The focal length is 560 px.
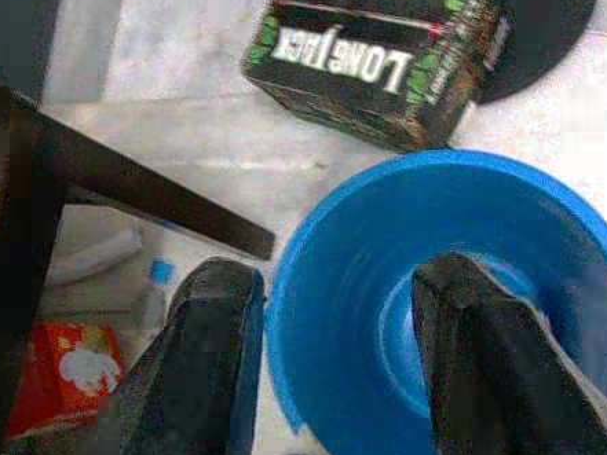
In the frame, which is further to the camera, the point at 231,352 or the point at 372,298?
the point at 372,298

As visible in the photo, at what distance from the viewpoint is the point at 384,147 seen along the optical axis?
2.233 ft

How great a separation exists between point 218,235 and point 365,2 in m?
0.286

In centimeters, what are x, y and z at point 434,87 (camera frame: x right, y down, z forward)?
(12.3, -13.2, 52.8)

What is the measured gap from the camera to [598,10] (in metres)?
0.624

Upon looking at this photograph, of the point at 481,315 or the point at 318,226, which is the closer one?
the point at 481,315

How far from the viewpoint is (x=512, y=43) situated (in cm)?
62.6

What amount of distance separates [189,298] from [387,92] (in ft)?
1.622

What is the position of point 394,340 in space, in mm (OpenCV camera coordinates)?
(103, 129, 635)

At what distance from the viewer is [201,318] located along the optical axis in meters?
0.072

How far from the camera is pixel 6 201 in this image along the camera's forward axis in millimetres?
343

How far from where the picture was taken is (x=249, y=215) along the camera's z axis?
745mm

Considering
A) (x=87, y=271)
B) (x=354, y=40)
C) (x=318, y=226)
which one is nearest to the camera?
(x=318, y=226)

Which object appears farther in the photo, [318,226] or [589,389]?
[318,226]

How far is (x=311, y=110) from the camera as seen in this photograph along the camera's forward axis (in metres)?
0.675

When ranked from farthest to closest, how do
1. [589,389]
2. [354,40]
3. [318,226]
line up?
[354,40]
[318,226]
[589,389]

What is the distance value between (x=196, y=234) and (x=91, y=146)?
0.604 ft

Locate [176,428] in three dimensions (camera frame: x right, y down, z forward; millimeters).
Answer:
(-13, 21, 58)

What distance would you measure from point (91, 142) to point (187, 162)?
0.378m

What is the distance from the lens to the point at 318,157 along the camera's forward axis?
2.378 feet

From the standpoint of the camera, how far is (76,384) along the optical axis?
2.256 ft

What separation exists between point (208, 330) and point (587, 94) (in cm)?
65.3

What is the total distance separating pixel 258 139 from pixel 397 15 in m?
0.277
